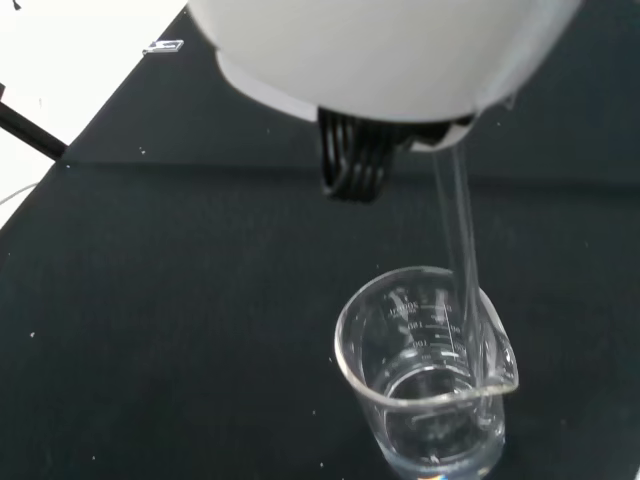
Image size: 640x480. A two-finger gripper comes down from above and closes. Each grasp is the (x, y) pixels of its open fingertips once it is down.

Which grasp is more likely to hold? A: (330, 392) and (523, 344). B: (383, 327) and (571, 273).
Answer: A

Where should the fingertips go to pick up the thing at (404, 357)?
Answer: [[326, 387], [527, 344]]

